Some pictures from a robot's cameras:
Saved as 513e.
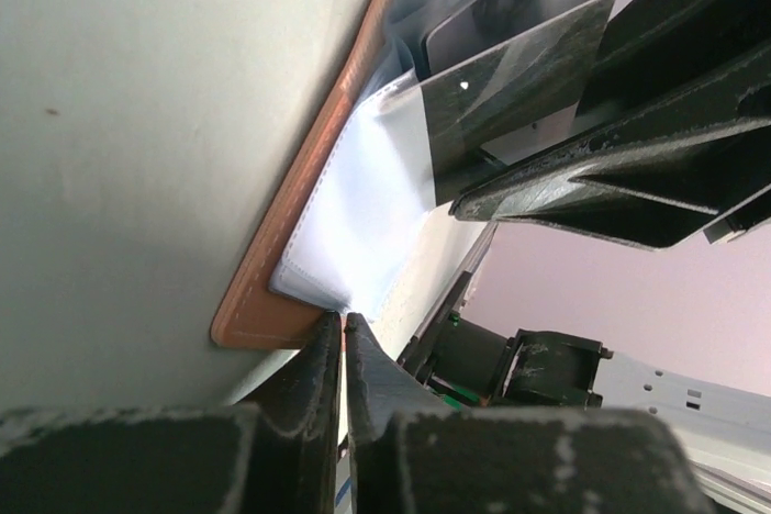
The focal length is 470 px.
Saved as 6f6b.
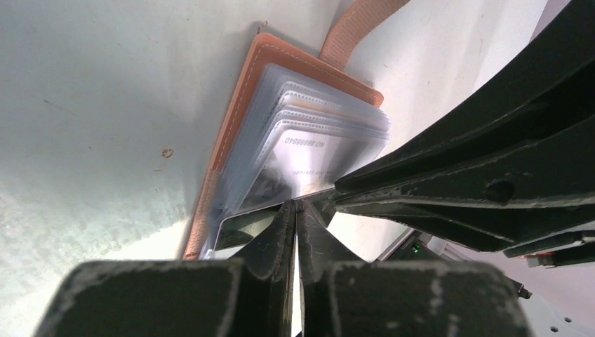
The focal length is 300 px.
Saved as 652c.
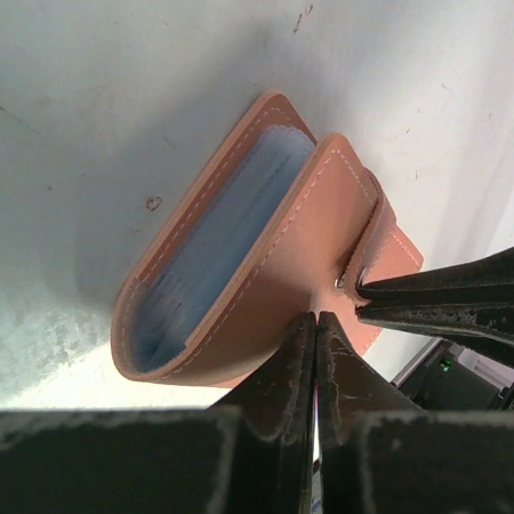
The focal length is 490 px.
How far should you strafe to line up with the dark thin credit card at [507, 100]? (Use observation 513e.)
1.8 inches to the right
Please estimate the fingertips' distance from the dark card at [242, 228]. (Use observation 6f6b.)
1.1 inches
